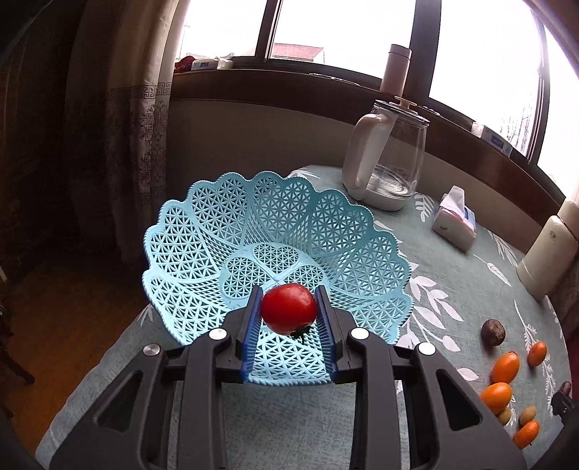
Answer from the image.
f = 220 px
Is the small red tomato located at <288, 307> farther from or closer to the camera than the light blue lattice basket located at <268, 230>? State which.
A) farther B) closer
B)
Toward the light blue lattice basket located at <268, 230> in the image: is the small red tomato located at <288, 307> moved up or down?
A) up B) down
A)
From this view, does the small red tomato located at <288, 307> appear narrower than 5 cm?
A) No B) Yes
B)
